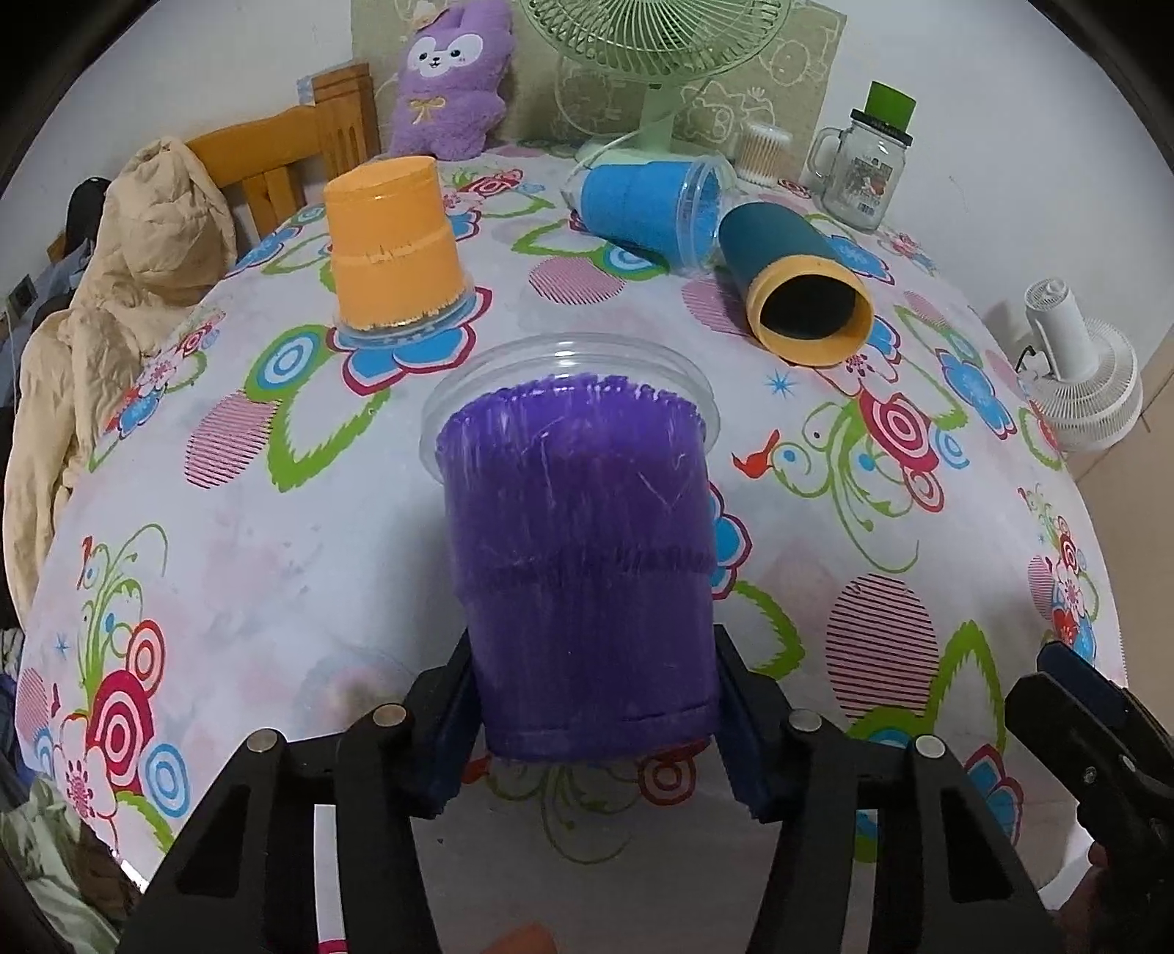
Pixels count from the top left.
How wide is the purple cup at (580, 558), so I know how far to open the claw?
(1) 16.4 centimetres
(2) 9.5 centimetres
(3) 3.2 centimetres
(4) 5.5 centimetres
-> 4
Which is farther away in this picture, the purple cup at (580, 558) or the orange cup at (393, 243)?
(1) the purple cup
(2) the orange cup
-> 2
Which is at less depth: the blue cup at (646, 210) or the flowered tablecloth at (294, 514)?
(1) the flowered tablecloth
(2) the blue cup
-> 1
